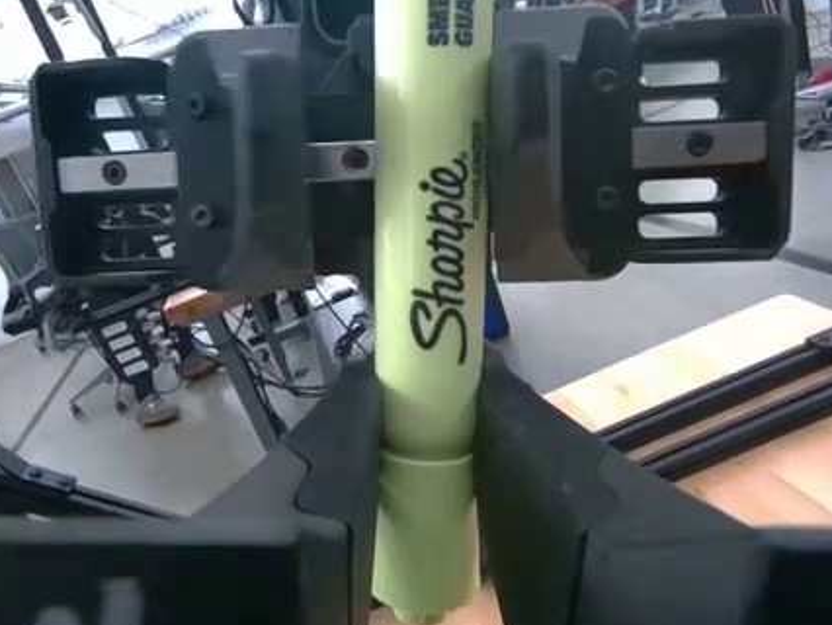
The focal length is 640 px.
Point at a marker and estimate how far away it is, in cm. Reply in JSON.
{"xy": [420, 303], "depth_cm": 9.3}
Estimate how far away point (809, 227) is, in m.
2.608
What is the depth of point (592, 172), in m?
0.136
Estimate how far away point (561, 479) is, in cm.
6.8
